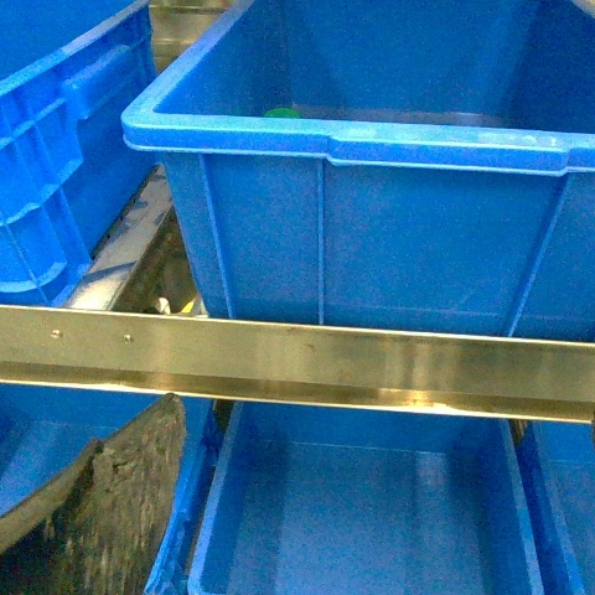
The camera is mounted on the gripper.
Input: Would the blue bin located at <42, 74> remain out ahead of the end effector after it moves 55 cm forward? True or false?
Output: False.
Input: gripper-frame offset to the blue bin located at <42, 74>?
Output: Left: 21.7 cm, up: 3.7 cm, forward: 30.4 cm.
